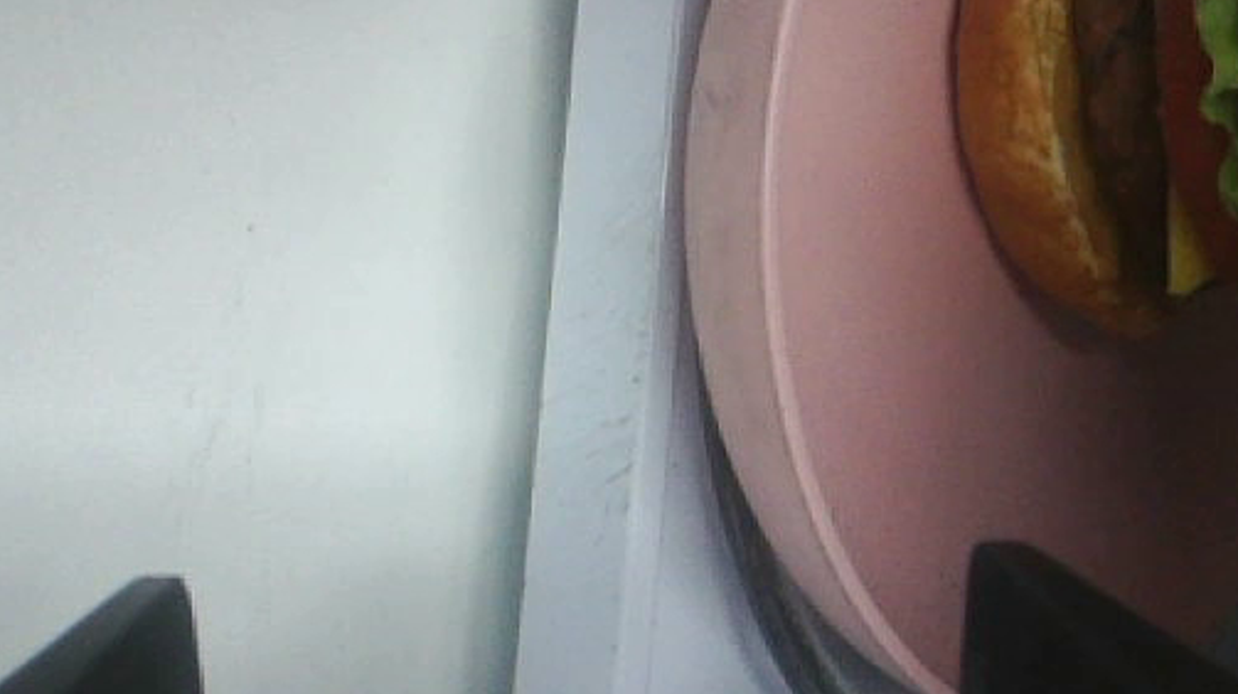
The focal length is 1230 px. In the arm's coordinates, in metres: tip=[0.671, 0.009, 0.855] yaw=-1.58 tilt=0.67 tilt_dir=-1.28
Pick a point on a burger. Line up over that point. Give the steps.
Burger: pixel (1153, 30)
Going straight down, the gripper lands at: (154, 412)
Error right in the picture ≈ 0.156 m
Error up in the picture ≈ 0.066 m
Picture right, in the arm's axes = (cos(yaw), sin(yaw)) = (cos(-1.58), sin(-1.58)) = (-0.009, -1.000)
Picture up, in the arm's axes = (-sin(yaw), cos(yaw)) = (1.000, -0.009)
Move = error right × picture right + error up × picture up = 0.156 × (-0.009, -1.000) + 0.066 × (1.000, -0.009) = (0.065, -0.157) m
Goal = tip + move = (0.671, 0.009) + (0.065, -0.157) = (0.736, -0.148) m
Length of the move = √(0.065² + (-0.157)²) = 0.170 m
Already lined up (within 0.02 m)? 0.170 ≥ 0.02, so no
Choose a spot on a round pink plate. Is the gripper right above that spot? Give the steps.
Round pink plate: pixel (919, 412)
Going straight down, the gripper lands at: (154, 412)
Error right in the picture ≈ 0.142 m
Error up in the picture ≈ -0.011 m
Picture right, in the arm's axes = (cos(yaw), sin(yaw)) = (cos(-1.58), sin(-1.58)) = (-0.009, -1.000)
Picture up, in the arm's axes = (-sin(yaw), cos(yaw)) = (1.000, -0.009)
Move = error right × picture right + error up × picture up = 0.142 × (-0.009, -1.000) + (-0.011) × (1.000, -0.009) = (-0.012, -0.142) m
Goal = tip + move = (0.671, 0.009) + (-0.012, -0.142) = (0.659, -0.133) m
Length of the move = √((-0.012)² + (-0.142)²) = 0.143 m
Lined up (within 0.02 m)? 0.143 ≥ 0.02, so no
